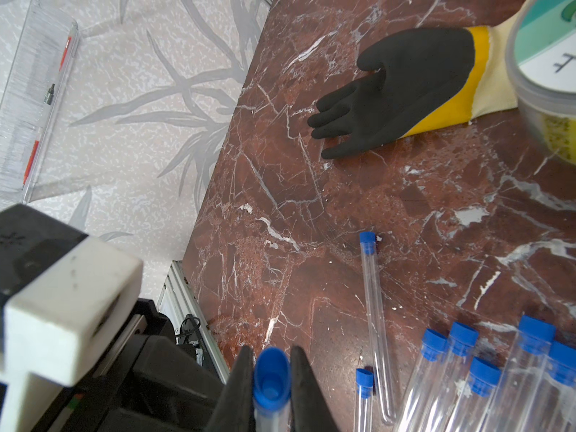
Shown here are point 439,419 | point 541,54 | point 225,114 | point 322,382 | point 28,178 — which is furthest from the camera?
point 225,114

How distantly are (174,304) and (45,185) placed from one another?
0.38 m

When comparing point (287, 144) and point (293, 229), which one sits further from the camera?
point (287, 144)

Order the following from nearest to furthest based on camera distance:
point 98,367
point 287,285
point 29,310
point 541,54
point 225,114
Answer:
point 29,310, point 98,367, point 541,54, point 287,285, point 225,114

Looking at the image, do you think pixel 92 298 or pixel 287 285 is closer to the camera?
pixel 92 298

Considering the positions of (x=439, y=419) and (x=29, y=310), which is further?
(x=439, y=419)

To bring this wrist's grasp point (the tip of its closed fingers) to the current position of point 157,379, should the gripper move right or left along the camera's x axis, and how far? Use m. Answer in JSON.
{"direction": "left", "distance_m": 0.057}

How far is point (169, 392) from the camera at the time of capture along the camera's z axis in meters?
0.12

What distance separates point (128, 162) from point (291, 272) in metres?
0.49

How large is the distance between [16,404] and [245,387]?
76 millimetres

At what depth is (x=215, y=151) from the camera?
669mm

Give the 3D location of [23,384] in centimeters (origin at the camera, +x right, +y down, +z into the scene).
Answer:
(-8.1, 4.8, 6.8)

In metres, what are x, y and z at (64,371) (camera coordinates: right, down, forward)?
(-0.064, 0.042, 0.064)

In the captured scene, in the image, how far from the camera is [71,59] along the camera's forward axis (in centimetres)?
45.2

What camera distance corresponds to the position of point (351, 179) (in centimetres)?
30.7

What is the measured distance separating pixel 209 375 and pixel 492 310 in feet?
0.67

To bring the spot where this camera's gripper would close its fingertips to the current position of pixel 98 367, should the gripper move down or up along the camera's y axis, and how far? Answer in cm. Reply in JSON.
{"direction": "down", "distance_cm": 1.9}

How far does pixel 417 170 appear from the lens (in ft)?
0.83

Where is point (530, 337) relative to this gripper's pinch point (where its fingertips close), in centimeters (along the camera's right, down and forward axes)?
(16.0, 2.0, 7.2)

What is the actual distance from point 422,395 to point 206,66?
2.285 ft

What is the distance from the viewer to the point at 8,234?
0.07m

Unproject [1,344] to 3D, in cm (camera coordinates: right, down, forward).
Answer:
(-8.1, 3.4, 6.2)

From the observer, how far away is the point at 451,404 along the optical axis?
0.633 feet

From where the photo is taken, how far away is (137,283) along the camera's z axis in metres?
0.08

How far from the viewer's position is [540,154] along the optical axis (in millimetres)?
193

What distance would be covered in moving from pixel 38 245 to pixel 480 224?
0.27 m

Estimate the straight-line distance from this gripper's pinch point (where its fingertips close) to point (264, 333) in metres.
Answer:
0.28
